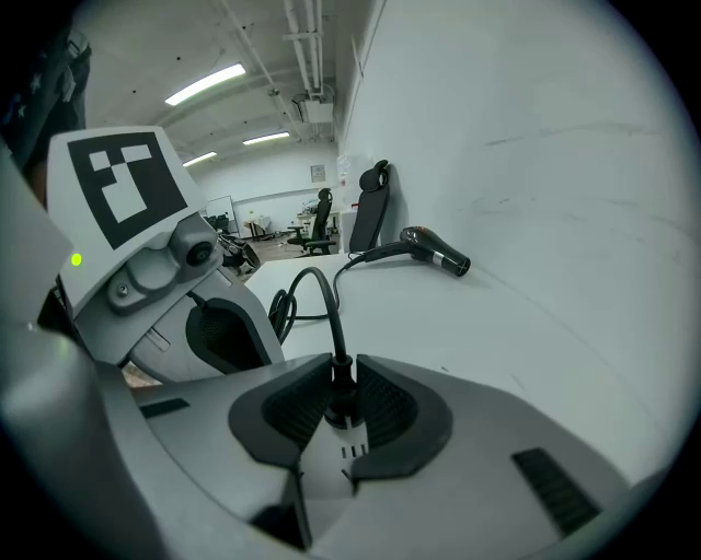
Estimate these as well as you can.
For this image, is the surface at 486,276 less than 18 cm away from the camera? Yes or no?
Answer:
no
Which object, the surface at 325,149 or the surface at 449,193, has more distance to the camera?
Answer:
the surface at 325,149
camera to the surface at 383,191 distance pls
Answer:
82.7 cm
Give me the depth of the surface at 376,198.
Answer:
92.1 cm
how far between the surface at 397,293 and the surface at 449,193
Answer:
39.7 cm
camera to the surface at 397,293 distance pls
Answer:
30.3 cm
